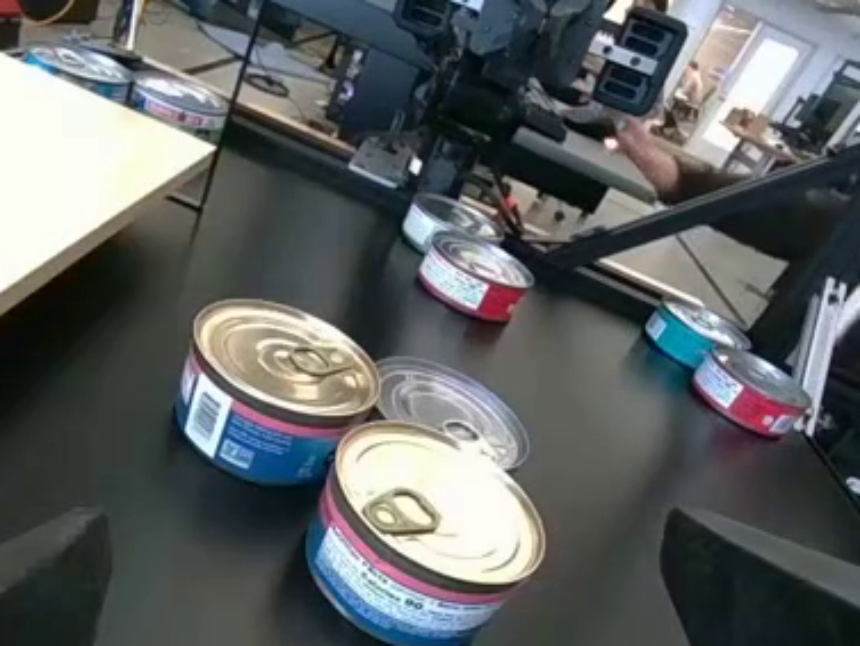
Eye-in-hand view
1. Please estimate the fingertips' distance from the gold-lidded tin located at (425, 535). No need to be exact.
17 centimeters
